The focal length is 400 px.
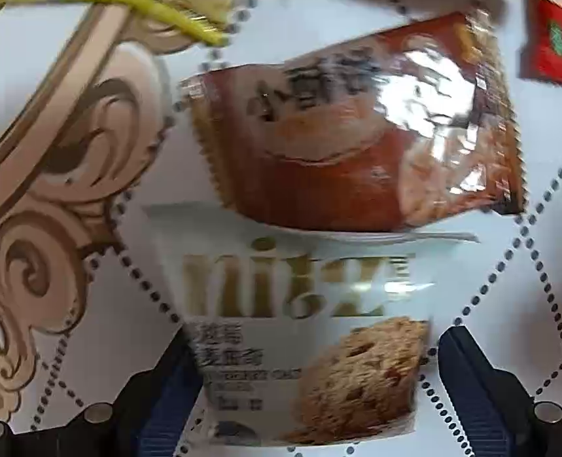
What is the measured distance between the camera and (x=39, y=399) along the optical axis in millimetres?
107

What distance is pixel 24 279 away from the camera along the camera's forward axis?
10.0 centimetres

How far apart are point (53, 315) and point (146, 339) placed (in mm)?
29

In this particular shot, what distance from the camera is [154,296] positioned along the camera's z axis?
0.11 metres

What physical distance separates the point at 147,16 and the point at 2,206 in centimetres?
6.7

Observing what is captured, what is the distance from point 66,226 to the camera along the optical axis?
0.10m

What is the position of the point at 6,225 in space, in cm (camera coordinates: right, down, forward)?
(-8.0, -0.1, 9.7)

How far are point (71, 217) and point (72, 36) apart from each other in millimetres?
50

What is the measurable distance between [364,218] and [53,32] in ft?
0.33

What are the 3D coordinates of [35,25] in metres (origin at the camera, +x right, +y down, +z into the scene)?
(-0.072, -0.057, 0.089)

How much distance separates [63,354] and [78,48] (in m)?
0.09

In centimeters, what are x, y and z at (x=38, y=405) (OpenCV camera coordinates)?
(-8.3, 5.9, 10.7)

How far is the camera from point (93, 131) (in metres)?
0.10

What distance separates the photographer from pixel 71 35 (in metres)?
0.09

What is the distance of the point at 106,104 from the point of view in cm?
9.6

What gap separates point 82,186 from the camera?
0.10 metres

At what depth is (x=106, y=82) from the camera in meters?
0.10

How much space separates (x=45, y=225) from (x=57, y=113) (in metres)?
0.03
